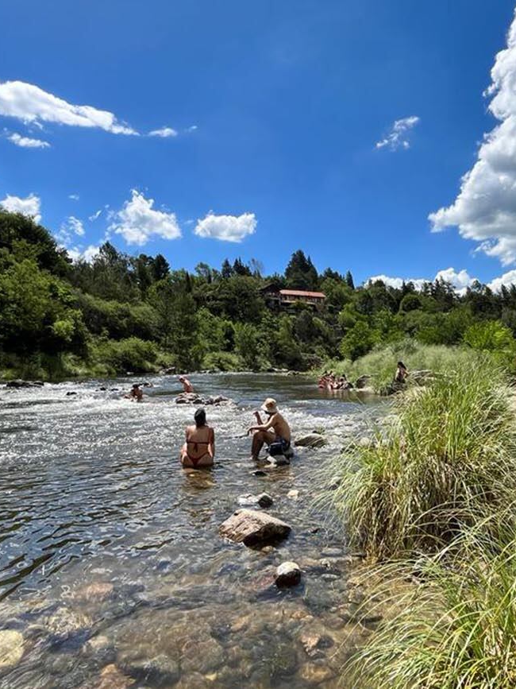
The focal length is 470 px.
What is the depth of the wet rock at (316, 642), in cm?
366.8
